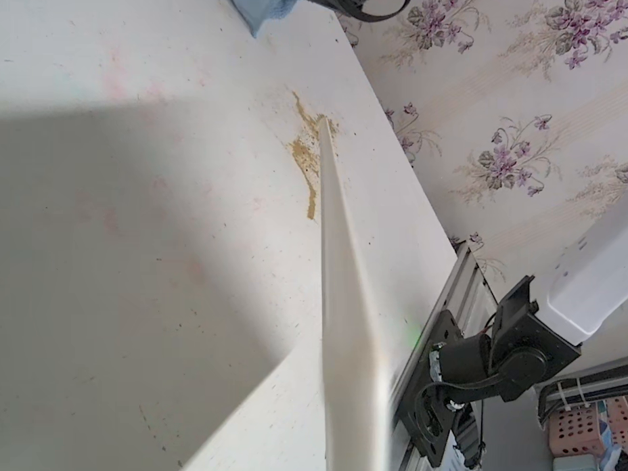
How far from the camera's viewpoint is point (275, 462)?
0.949ft

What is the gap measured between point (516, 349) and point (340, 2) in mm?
342

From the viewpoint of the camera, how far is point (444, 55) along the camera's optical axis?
27.79 inches

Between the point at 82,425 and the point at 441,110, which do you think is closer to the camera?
the point at 82,425

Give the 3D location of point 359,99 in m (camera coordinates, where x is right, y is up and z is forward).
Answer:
(0.065, 0.173, 0.629)

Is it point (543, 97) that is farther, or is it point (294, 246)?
point (543, 97)

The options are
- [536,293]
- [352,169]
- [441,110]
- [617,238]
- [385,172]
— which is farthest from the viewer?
[441,110]

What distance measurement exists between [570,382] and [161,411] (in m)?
0.73

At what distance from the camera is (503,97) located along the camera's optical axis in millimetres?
684

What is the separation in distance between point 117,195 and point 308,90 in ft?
0.97

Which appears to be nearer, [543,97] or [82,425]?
[82,425]

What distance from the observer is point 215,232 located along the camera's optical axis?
1.079ft

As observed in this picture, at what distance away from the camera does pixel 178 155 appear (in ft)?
1.08

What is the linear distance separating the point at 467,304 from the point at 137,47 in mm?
526

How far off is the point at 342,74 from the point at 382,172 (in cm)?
13.3

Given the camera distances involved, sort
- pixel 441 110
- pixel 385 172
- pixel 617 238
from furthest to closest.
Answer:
1. pixel 441 110
2. pixel 385 172
3. pixel 617 238

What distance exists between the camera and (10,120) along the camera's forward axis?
250 millimetres

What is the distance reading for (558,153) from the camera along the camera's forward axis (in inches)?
26.37

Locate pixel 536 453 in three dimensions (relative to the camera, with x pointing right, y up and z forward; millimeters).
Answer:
(338, -309, 647)

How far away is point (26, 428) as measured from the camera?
201 millimetres

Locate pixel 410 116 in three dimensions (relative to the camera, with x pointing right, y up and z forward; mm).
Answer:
(163, 184, 756)

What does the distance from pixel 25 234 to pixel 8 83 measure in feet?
0.27

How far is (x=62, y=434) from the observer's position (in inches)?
8.26
